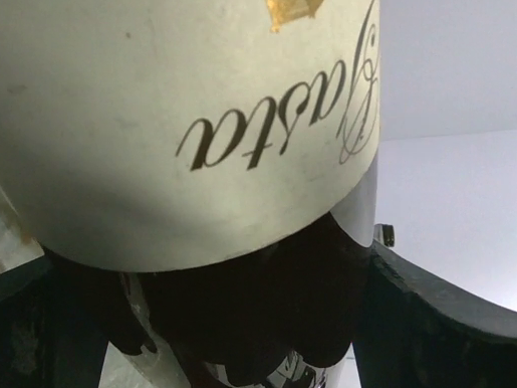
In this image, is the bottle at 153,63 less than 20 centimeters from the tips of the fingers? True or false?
True.

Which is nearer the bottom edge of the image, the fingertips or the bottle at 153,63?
The fingertips.

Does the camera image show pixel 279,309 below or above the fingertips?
Below.

